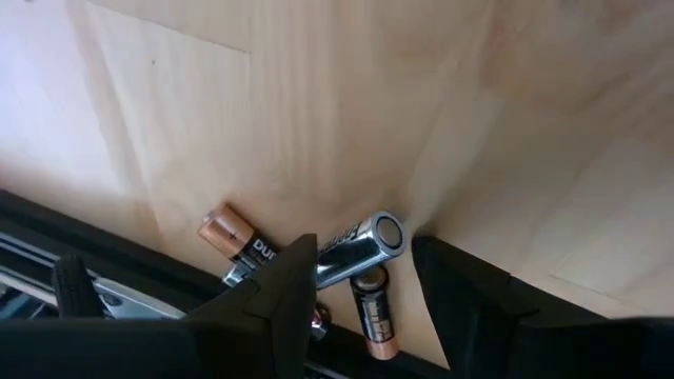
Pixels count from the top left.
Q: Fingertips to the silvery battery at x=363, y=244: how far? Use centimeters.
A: 1.1cm
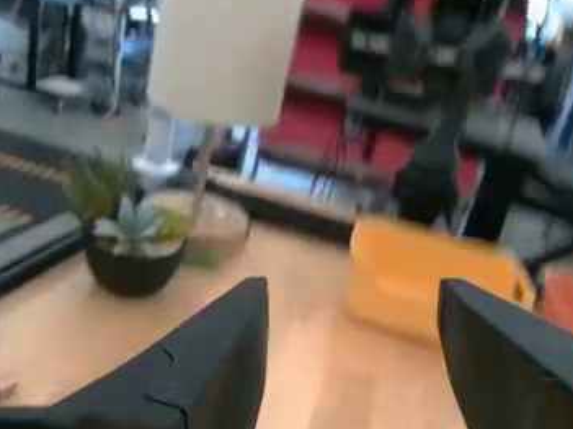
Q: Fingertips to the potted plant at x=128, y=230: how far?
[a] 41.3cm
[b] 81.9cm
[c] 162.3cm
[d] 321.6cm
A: [a]
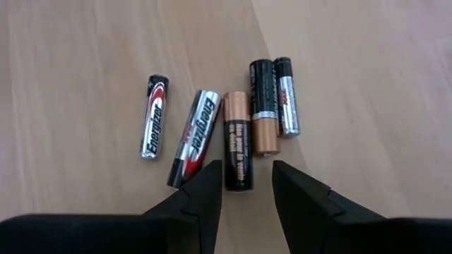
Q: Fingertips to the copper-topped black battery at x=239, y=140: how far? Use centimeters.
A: 1.4cm
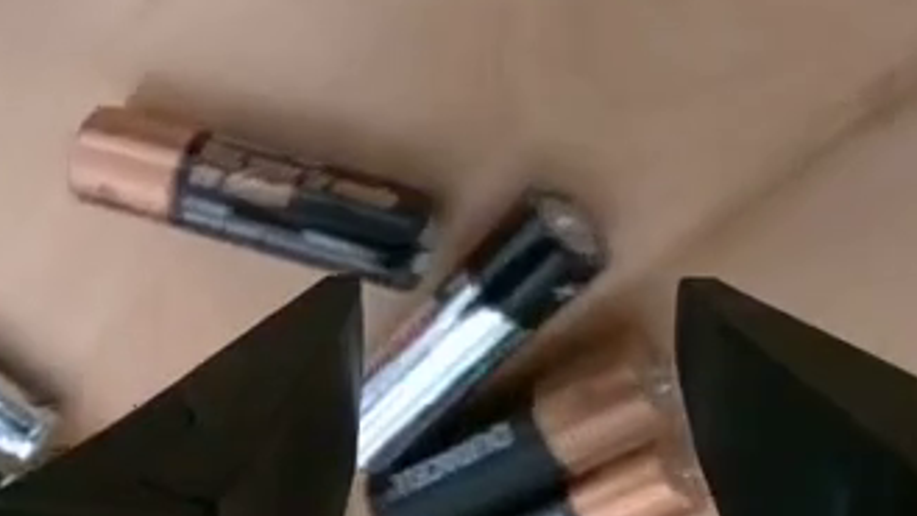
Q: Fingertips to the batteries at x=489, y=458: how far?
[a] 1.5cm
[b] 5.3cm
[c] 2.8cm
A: [c]
